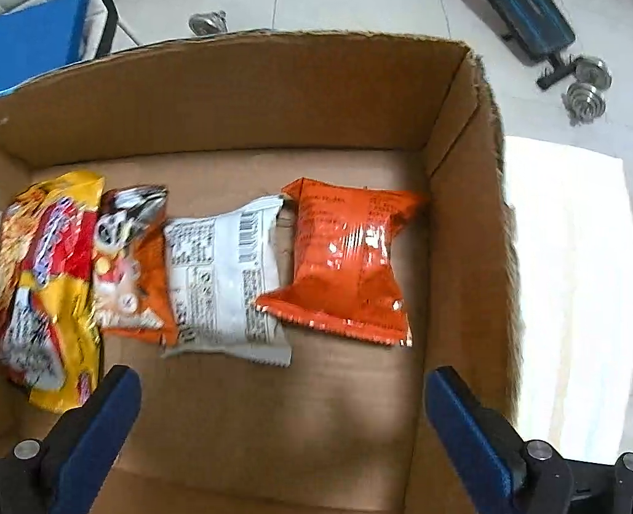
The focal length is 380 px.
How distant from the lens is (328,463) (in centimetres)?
21.3

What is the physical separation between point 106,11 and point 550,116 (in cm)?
129.6

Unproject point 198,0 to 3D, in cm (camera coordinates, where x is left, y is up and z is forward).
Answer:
(41.7, 96.8, 113.6)

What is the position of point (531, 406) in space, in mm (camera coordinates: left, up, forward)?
(-154, -103, 221)

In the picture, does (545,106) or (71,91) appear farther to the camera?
(545,106)

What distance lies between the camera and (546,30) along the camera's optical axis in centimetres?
93.2

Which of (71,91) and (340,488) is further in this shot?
(340,488)

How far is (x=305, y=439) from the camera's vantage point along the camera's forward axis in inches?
8.52

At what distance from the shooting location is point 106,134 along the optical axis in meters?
0.212

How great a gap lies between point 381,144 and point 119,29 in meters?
1.125

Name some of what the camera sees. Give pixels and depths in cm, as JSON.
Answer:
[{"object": "open cardboard box", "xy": [223, 93], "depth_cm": 17.8}, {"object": "white packet", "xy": [223, 278], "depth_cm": 21.2}, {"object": "orange packet", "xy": [346, 259], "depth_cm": 18.9}, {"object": "panda packet", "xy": [128, 265], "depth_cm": 19.9}, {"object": "yellow bag", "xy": [51, 290], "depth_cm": 19.7}]

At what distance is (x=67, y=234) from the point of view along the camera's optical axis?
0.207 meters

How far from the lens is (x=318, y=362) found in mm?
223

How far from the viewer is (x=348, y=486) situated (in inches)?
8.30

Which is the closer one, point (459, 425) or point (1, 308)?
point (459, 425)

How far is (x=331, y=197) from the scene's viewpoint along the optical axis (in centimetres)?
19.8

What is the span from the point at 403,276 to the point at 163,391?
0.172m

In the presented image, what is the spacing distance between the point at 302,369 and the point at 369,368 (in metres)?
0.041
